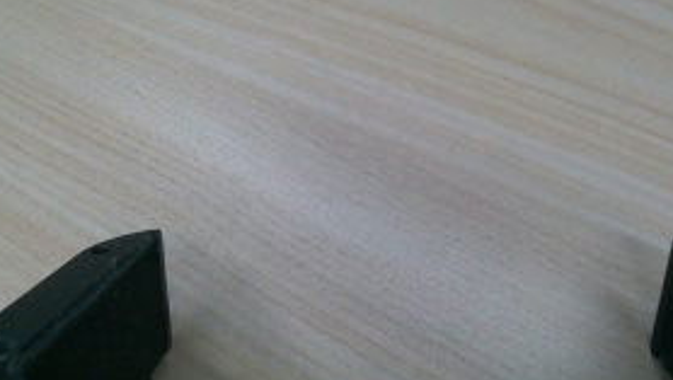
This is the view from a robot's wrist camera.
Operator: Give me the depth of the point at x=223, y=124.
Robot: The depth is 0.126 metres.
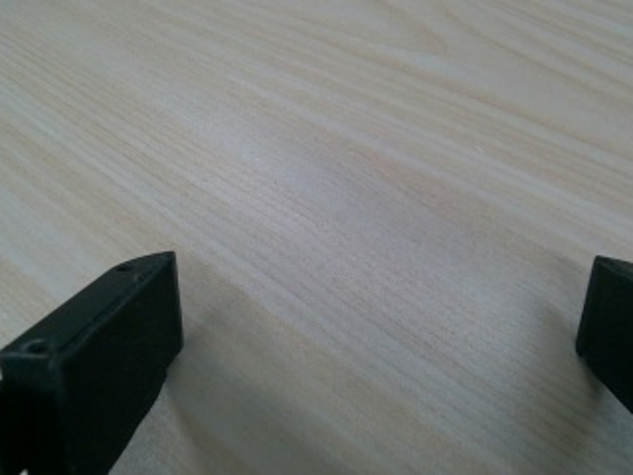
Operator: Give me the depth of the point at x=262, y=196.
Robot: The depth is 0.120 metres.
